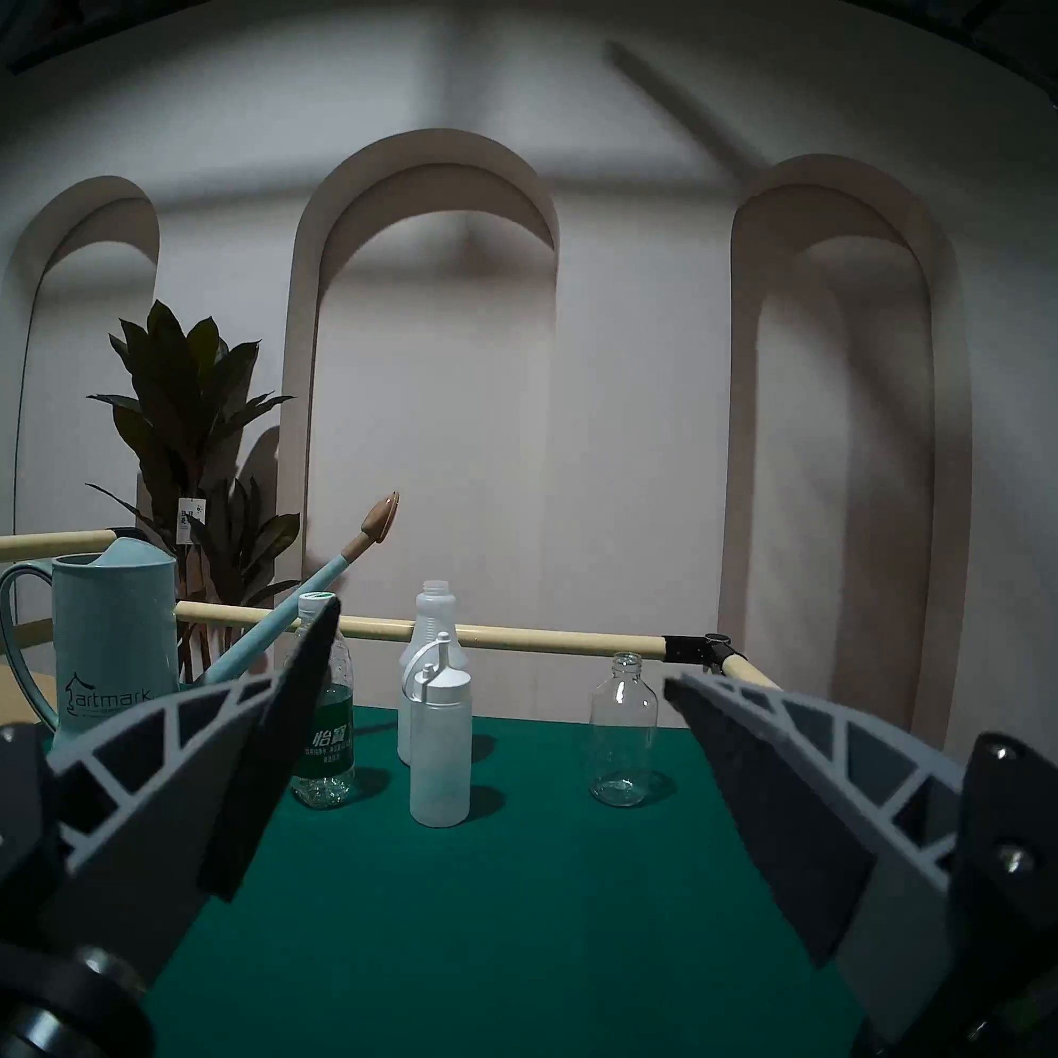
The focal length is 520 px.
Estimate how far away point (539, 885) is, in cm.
35.2
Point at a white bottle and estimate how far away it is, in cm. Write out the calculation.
Location: (442, 703)
Opposite edges: (436, 638), (439, 827)
Size in the image = sqrt((439 - 436)^2 + (827 - 638)^2) = 189 px
Actual size ≈ 15.8 cm
Distance = focal length * actual size / size in the image = 520 * 15.8 / 189 = 43.5 cm
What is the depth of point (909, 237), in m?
1.514
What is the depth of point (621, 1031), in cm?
22.7
